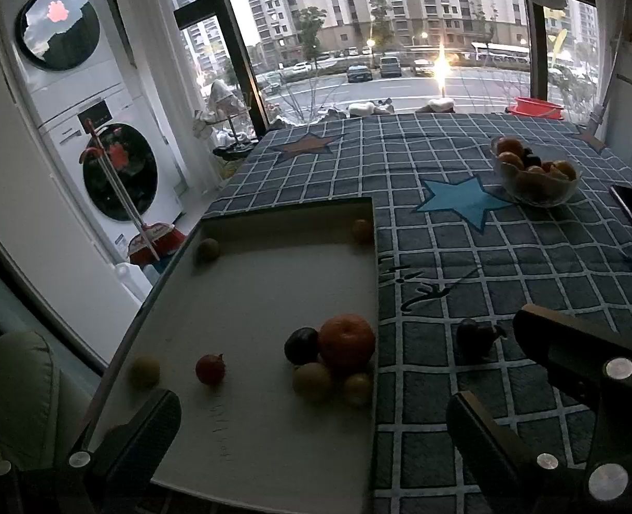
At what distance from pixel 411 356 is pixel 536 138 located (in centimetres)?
53.8

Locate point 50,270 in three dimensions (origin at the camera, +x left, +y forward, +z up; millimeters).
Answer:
(747, 674, -8)

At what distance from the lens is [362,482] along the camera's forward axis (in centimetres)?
15.0

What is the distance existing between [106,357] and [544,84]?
2.471 metres

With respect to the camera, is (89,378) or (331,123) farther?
(89,378)

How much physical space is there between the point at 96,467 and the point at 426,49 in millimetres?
2436

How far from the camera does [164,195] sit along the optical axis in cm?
165.0

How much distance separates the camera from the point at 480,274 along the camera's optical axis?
0.258m

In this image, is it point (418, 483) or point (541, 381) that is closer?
point (418, 483)

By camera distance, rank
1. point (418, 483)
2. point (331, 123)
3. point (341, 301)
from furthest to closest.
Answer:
point (331, 123) > point (341, 301) > point (418, 483)

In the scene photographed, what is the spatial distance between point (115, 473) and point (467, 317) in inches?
9.56

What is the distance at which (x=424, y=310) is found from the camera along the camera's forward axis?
0.240 meters

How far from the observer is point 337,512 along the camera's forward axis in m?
0.138

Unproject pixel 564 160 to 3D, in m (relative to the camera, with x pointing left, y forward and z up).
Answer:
(-0.325, 0.315, 0.141)

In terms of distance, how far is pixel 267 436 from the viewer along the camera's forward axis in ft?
0.603

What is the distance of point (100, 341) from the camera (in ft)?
2.731

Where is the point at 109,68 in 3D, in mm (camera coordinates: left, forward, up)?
(988, 1128, 973)

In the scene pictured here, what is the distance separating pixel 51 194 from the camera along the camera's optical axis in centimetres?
68.0

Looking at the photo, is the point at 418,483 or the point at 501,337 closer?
the point at 418,483

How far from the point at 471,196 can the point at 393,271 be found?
0.165 metres

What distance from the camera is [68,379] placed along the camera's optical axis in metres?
0.472

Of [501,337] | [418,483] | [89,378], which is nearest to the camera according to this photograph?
[418,483]

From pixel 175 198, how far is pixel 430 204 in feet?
5.599
